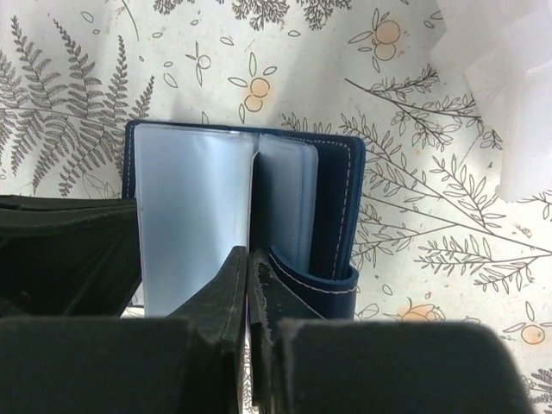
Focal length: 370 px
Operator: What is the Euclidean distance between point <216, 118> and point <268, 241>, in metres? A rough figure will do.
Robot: approximately 0.07 metres
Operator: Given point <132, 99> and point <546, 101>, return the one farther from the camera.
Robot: point <132, 99>
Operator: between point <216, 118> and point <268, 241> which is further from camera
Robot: point <216, 118>
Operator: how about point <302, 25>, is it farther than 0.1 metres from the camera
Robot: yes
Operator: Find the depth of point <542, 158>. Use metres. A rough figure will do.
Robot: approximately 0.12 metres
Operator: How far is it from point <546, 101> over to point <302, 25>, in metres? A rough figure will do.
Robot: approximately 0.11 metres
